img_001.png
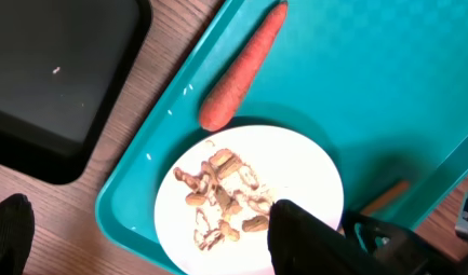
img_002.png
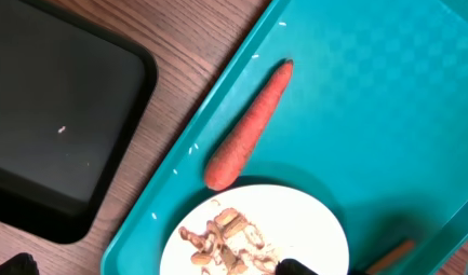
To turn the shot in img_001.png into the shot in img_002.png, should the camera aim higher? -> Yes
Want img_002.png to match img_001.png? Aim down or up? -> Down
